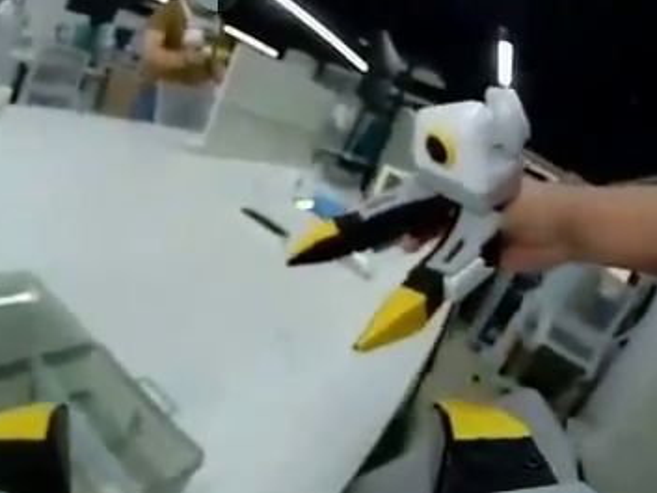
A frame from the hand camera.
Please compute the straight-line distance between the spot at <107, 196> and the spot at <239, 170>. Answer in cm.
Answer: 62.9
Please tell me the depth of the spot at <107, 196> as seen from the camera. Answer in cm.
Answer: 56.6
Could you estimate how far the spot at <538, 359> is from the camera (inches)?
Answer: 101.3
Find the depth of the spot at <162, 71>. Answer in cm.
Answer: 136.2
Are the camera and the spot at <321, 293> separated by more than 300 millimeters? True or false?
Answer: True.
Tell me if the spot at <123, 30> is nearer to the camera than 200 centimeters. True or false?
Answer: False.
